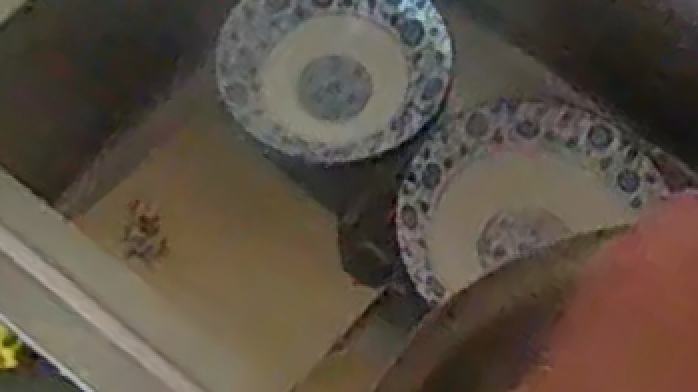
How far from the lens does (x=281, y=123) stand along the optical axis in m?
0.943

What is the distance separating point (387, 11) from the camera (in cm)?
99.1

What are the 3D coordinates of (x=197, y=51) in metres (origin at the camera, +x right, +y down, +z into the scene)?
(-0.133, -0.128, 0.996)

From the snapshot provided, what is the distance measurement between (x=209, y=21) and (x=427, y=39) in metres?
0.193

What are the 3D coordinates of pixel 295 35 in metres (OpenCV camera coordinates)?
(-0.047, -0.142, 0.990)

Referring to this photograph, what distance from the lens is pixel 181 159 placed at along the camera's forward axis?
970 millimetres

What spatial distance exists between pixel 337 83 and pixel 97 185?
0.739ft

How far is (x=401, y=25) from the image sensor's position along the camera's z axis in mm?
990

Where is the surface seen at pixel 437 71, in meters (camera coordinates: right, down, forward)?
(0.076, -0.108, 0.963)

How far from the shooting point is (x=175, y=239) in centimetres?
95.9

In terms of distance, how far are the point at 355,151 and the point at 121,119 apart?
21.1cm

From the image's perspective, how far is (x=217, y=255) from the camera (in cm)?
94.4

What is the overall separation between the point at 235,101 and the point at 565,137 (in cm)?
27.7

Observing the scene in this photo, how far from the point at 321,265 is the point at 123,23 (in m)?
0.254

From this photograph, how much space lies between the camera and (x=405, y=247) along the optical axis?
2.919 ft

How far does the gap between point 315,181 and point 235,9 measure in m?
0.166

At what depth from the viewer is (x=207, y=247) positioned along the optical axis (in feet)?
3.120

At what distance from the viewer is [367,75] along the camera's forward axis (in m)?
1.001
